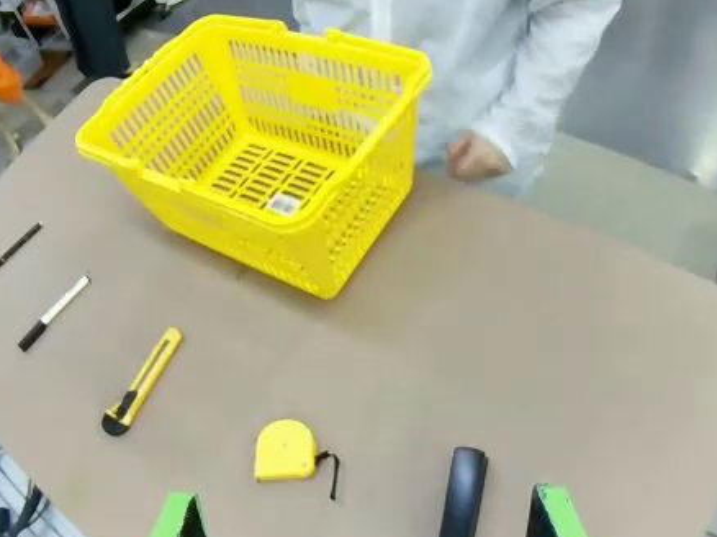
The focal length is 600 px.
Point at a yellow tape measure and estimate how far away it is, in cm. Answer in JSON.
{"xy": [287, 452], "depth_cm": 58.1}
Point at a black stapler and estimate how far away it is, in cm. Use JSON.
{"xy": [459, 513], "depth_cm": 50.2}
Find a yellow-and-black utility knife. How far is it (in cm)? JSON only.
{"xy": [143, 382], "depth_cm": 64.4}
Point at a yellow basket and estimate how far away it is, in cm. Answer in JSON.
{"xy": [261, 143], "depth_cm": 76.7}
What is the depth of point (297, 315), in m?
0.671
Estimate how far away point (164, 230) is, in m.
0.759
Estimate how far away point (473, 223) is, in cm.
68.5
